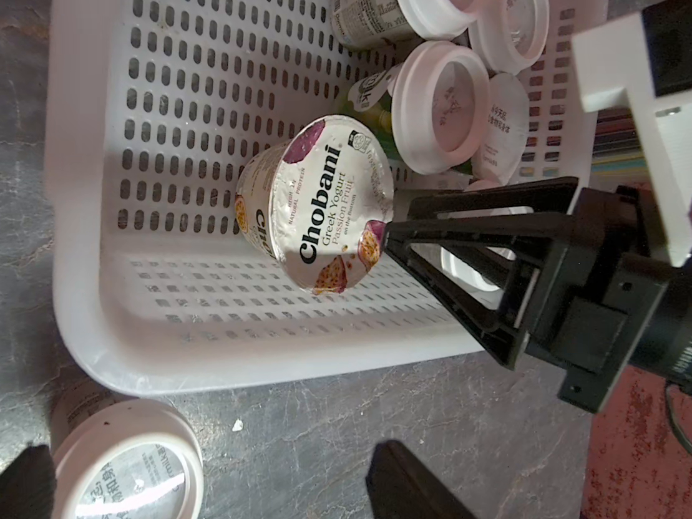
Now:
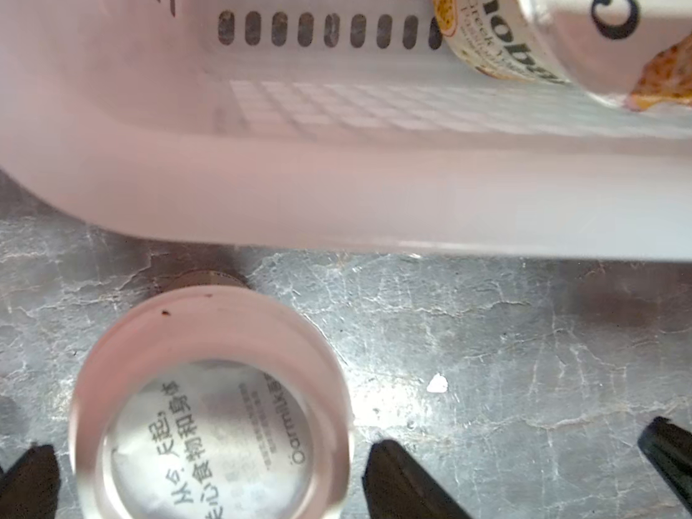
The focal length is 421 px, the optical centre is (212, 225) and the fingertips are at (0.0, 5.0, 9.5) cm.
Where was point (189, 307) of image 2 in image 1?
[119, 417]
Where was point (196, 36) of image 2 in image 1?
[107, 226]
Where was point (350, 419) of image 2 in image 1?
[198, 461]
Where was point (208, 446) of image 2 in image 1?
[125, 495]
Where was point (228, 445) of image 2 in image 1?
[137, 492]
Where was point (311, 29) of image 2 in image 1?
[172, 221]
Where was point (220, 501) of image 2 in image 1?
out of view
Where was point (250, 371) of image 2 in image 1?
[149, 445]
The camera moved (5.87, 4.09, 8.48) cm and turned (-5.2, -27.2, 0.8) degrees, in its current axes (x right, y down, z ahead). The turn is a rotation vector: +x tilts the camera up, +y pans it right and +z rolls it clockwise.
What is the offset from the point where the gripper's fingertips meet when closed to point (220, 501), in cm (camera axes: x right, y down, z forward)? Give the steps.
Same point in image 1: out of view, so can't triangulate
Depth: about 10.2 cm
Right of the camera: about 0.2 cm
Down from the camera: about 6.3 cm
From the fingertips = (right, down, depth) - fingertips = (0.2, 6.3, 10.2) - (0.0, 5.0, 9.5) = (0.2, 1.3, 0.7) cm
Is that point where the fingertips would close? maybe
